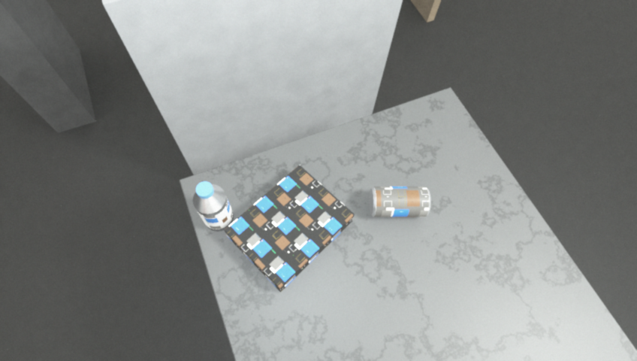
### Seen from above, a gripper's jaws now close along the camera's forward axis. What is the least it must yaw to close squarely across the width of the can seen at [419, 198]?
About 1 degree

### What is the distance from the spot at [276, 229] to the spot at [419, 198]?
About 30.6 cm

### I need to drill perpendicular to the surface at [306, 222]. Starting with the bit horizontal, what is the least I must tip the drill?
About 90 degrees

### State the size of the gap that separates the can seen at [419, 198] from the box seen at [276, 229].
About 4.0 cm

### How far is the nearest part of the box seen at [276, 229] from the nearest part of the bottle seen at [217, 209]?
About 1.5 cm

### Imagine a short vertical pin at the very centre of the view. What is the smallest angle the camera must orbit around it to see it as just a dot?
About 26 degrees

